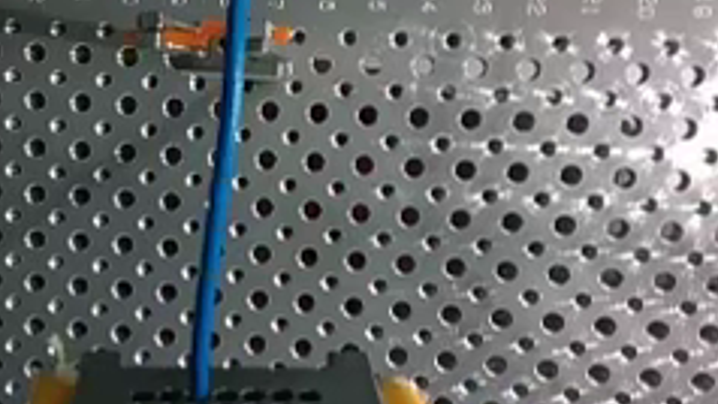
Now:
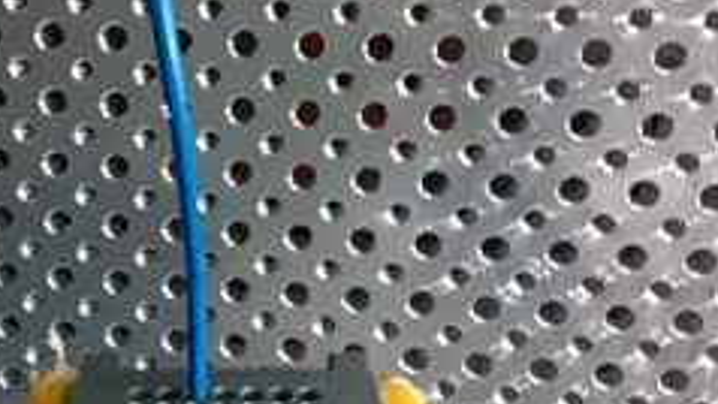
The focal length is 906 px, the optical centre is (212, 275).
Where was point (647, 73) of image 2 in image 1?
out of view
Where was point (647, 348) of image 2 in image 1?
out of view
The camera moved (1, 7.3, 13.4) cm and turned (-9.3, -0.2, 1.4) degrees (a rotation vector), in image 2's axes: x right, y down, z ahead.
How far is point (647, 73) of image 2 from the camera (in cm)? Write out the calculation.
Match in image 1: out of view, so can't triangulate
Depth by eye ≈ 25.9 cm
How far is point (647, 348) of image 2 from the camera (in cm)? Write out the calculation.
Match in image 1: out of view, so can't triangulate
Depth by eye ≈ 28.8 cm
